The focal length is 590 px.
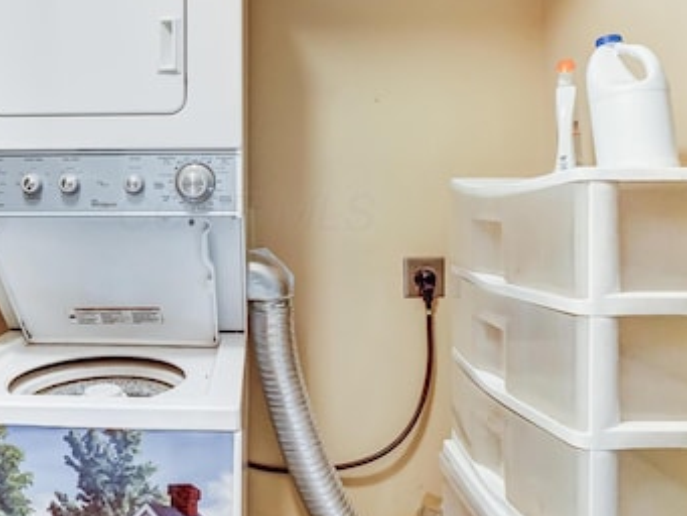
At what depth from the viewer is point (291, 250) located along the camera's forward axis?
5.96ft

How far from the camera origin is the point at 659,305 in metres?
1.00

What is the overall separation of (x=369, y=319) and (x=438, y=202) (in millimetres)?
416

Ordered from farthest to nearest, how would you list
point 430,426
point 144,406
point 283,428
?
1. point 430,426
2. point 283,428
3. point 144,406

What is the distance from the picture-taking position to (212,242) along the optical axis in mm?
1342

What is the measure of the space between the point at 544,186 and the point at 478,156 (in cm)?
81

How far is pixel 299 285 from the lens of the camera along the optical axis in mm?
1832

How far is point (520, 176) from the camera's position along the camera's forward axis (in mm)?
1889

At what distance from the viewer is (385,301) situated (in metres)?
1.87

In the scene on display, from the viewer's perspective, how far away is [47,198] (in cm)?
120

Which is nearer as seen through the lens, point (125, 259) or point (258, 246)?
point (125, 259)

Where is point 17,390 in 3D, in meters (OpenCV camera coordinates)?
(-0.68, 0.28, 1.16)

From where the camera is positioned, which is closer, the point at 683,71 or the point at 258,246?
the point at 683,71

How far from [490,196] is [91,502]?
0.98 meters

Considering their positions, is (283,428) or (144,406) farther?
(283,428)

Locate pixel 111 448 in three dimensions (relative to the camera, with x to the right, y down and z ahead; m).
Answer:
(-0.40, 0.32, 0.98)

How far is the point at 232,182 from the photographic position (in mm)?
1252

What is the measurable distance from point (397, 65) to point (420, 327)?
0.81 metres

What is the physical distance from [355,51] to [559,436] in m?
1.22

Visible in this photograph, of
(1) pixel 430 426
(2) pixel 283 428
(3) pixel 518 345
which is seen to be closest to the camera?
(3) pixel 518 345

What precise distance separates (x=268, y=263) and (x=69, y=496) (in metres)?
0.78

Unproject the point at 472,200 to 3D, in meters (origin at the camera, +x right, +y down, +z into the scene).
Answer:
(0.29, -0.14, 1.42)

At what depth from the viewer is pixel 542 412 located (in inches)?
43.9
